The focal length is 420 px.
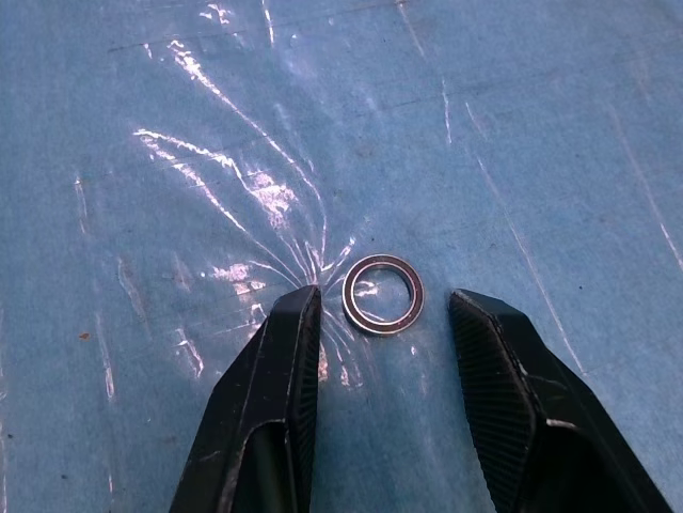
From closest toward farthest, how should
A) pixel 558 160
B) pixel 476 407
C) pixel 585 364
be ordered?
pixel 476 407 < pixel 585 364 < pixel 558 160

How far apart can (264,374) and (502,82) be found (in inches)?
4.73

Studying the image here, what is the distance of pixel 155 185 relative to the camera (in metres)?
0.113

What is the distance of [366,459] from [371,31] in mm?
127

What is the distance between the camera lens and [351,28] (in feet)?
0.449

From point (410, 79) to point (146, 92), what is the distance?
8.1 centimetres

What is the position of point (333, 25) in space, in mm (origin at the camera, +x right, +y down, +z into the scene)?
(-1, -77, 137)

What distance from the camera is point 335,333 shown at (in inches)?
4.07

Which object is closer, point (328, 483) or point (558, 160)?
point (328, 483)

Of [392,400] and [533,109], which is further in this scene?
[533,109]

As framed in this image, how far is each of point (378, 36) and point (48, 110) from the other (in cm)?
10.3

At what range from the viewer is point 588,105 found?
135 mm

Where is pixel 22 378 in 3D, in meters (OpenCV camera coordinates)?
(-0.072, 0.027, 0.095)

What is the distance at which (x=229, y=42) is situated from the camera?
0.131 meters

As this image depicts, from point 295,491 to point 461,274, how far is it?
0.225ft

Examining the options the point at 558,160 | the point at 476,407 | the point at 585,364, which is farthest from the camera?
the point at 558,160

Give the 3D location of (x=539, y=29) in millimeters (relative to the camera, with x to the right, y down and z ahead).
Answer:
(71, -80, 144)

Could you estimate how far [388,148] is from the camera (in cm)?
12.3

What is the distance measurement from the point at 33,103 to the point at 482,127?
0.133 m

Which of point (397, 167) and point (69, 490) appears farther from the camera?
point (397, 167)

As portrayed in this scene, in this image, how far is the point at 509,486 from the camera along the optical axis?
0.225 ft

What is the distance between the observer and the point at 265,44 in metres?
0.131

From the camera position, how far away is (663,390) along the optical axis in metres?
0.104
